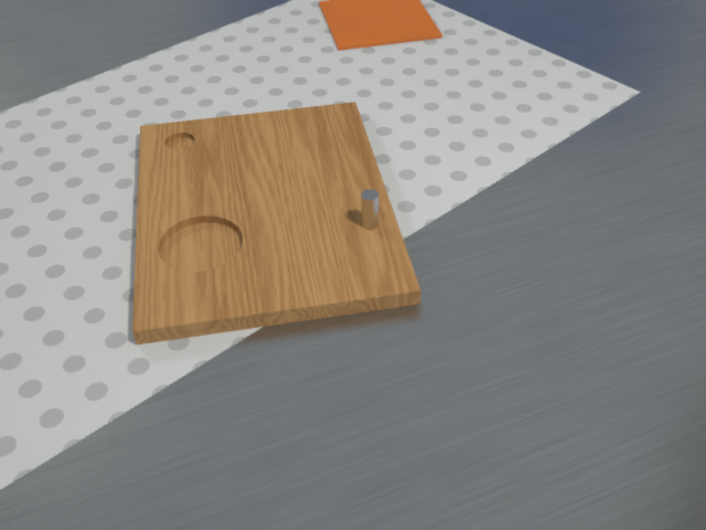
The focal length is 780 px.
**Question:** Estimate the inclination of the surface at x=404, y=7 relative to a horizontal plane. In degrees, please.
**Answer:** 0

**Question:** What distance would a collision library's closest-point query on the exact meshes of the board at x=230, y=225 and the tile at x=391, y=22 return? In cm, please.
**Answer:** 8.3

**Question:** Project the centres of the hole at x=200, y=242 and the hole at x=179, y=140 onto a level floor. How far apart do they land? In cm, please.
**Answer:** 9.3

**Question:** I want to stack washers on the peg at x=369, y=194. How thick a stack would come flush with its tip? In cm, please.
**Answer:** 1.9

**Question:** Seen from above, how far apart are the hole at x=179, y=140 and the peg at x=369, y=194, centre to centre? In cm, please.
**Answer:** 13.3

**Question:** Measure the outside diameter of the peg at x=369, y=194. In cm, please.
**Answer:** 0.9

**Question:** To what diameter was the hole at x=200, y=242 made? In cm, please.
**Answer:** 4.2

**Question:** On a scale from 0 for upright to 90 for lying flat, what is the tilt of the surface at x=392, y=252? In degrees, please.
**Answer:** 90

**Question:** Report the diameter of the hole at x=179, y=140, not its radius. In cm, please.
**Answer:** 1.7

